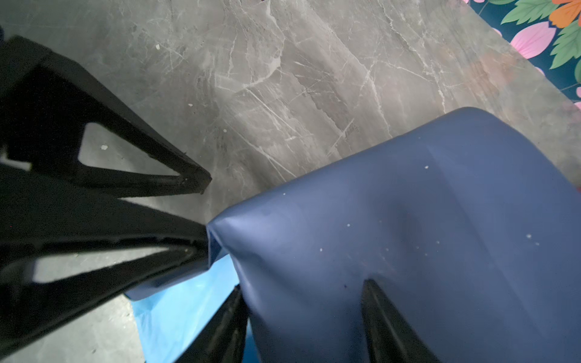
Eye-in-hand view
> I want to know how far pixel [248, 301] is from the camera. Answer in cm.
8.3 cm
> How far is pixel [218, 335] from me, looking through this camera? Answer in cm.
6.1 cm
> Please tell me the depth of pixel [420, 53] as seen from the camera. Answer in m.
0.258 m
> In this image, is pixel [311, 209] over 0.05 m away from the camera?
yes
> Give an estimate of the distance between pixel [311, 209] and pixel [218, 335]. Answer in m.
0.058 m
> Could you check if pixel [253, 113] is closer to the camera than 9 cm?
no
